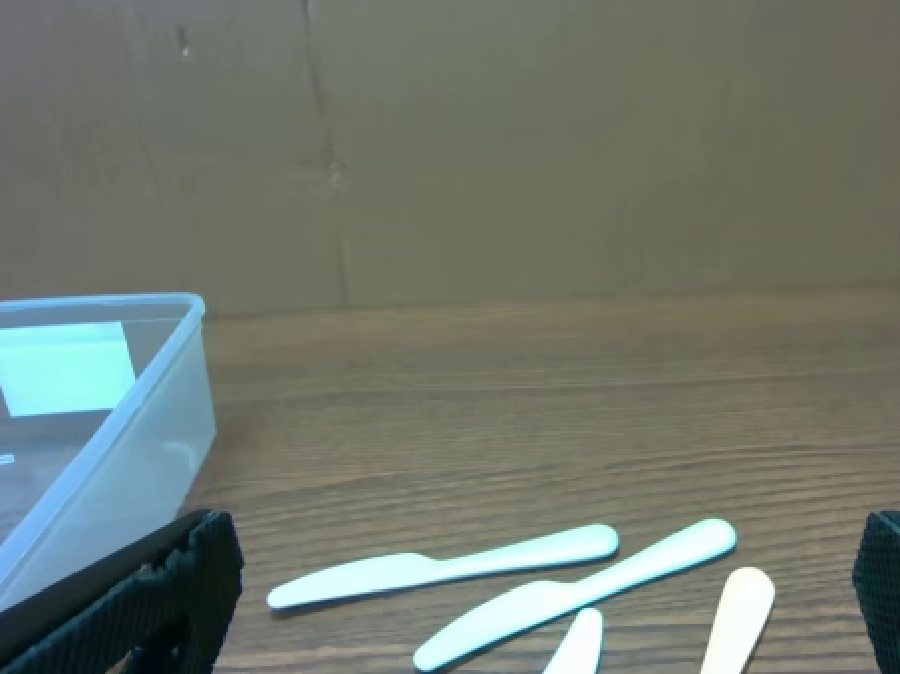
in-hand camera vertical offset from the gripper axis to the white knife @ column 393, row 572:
18.5 centimetres down
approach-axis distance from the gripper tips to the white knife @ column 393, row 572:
17.0 centimetres
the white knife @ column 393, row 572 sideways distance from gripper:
7.3 centimetres to the left
